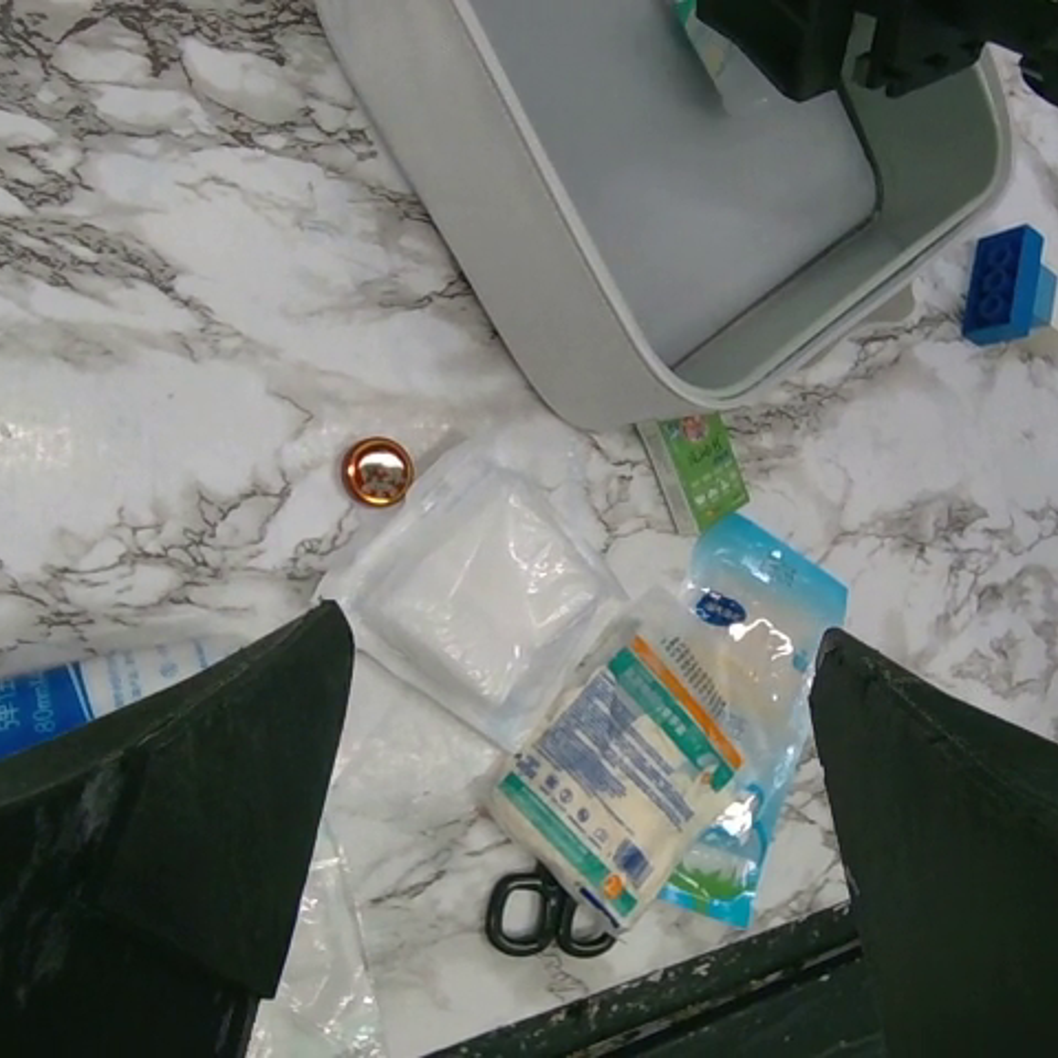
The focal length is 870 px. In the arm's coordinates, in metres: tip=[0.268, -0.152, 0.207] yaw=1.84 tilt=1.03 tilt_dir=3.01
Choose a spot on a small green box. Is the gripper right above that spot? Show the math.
Small green box: at (691, 450)
Where the gripper would land: (298, 608)
Gap right in the image ≈ 0.164 m
Gap up in the image ≈ 0.067 m
Image right, in the arm's axes = (cos(yaw), sin(yaw)) = (cos(1.84), sin(1.84)) = (-0.266, 0.964)
Image up, in the arm's axes = (-sin(yaw), cos(yaw)) = (-0.964, -0.266)
Move = gap right × image right + gap up × image up = 0.164 × (-0.266, 0.964) + 0.067 × (-0.964, -0.266) = (-0.108, 0.140) m
Target = tip + move = (0.268, -0.152) + (-0.108, 0.140) = (0.160, -0.012) m
Distance to move = √((-0.108)² + 0.140²) = 0.177 m
Lined up (within 0.02 m)? 0.177 ≥ 0.02, so no
